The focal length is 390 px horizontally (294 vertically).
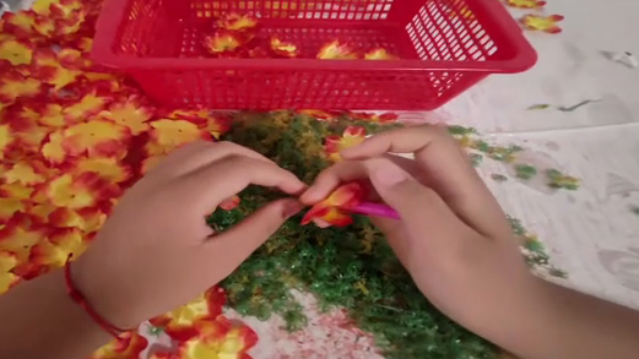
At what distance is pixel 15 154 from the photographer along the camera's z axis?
11.11 inches

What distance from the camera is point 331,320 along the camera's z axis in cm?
27.1

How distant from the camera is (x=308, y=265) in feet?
0.923

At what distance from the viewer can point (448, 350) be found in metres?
0.270

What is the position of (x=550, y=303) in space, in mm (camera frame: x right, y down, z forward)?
(110, 81, 217)

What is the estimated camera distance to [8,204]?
25.6cm

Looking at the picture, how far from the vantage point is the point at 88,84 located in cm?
30.5

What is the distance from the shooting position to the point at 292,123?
34.5cm

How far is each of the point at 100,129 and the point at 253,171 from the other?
0.483 feet

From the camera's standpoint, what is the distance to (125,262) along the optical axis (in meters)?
0.183

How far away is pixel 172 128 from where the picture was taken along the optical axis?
0.951 feet

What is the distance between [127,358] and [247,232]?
0.134m

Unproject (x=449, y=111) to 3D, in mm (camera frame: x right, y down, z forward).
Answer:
(127, -93, 423)

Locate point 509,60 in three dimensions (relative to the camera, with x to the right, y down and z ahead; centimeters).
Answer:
(14.3, -12.4, 33.2)
